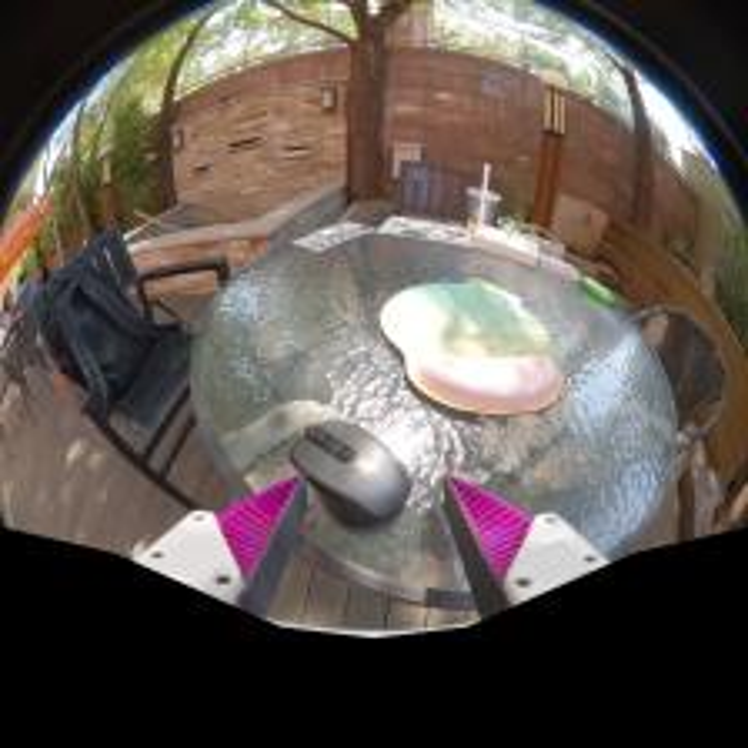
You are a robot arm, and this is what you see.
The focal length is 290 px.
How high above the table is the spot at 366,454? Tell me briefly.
The spot at 366,454 is 0.039 m above the table.
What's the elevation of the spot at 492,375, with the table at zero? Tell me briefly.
Relative to the table, the height of the spot at 492,375 is 0.025 m.
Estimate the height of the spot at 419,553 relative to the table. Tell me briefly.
The spot at 419,553 is 0.000 m above the table.
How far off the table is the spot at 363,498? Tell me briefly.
Relative to the table, the height of the spot at 363,498 is 0.034 m.
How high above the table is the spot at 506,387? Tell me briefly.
The spot at 506,387 is 0.022 m above the table.
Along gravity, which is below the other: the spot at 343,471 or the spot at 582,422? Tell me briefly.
The one that's lower is the spot at 582,422.
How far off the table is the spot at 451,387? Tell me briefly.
The spot at 451,387 is 0.015 m above the table.
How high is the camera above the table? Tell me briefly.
The lens's height over the table is 0.207 m.
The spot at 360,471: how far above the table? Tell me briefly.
Relative to the table, the height of the spot at 360,471 is 0.039 m.
